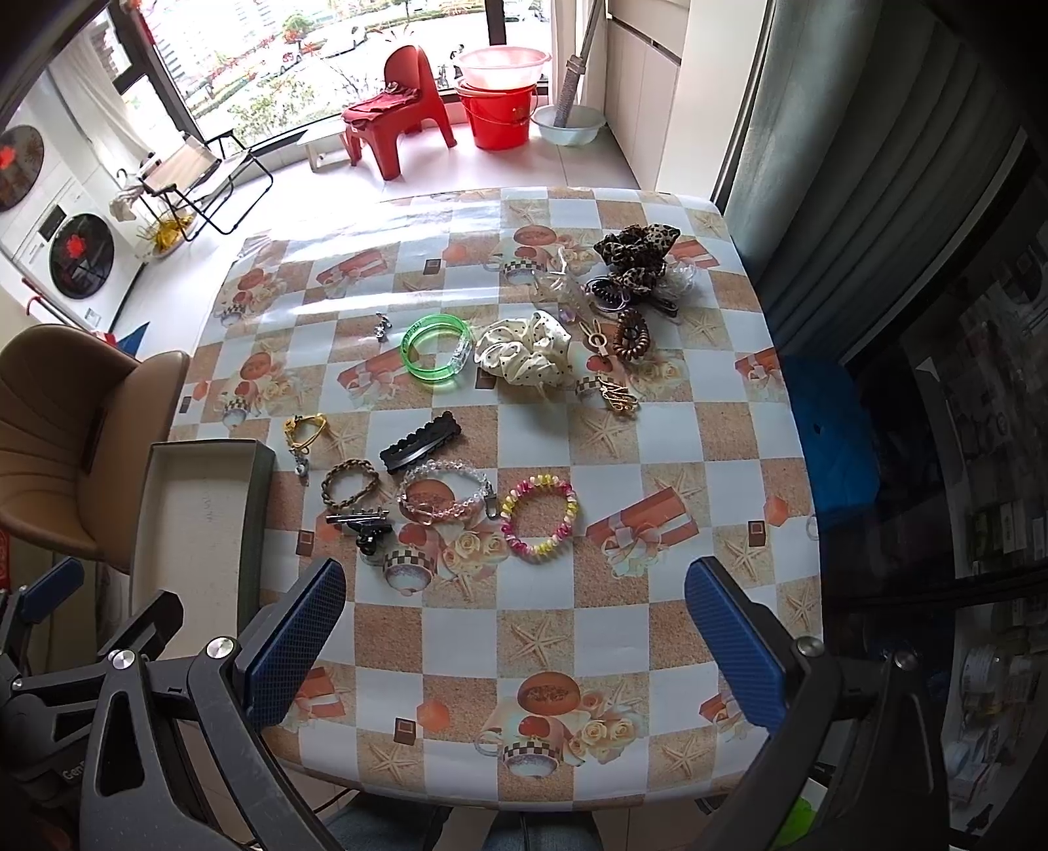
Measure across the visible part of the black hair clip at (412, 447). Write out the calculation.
Physical span ~ 8.0 cm
Opposite edges: (385, 465), (455, 421)
Span in the image = sqrt((455 - 385)**2 + (465 - 421)**2) = 83 px
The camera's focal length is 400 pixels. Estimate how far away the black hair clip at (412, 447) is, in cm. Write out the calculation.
Distance = focal length * physical span / span in the image = 400 * 8.0 / 83 = 38.6 cm
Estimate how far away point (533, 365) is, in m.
0.360
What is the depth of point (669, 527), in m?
0.346
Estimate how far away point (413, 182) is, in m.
1.409
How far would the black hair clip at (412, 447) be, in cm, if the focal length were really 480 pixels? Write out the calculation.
Distance = focal length * physical span / span in the image = 480 * 8.0 / 83 = 46.3 cm
